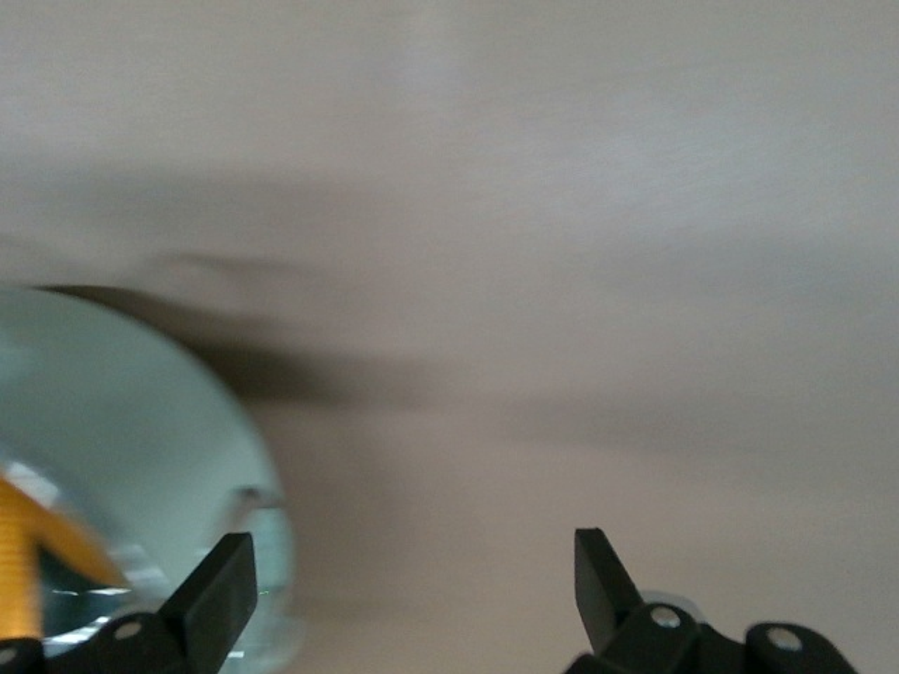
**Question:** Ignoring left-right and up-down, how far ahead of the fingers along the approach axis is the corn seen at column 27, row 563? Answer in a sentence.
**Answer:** The gripper's remaining advance to be level with the corn seen at column 27, row 563 is 6.5 cm.

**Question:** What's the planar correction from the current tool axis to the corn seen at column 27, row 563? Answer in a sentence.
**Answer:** Lining up the fingers on the corn seen at column 27, row 563 means moving them 17.2 cm to the left and 4.5 cm down.

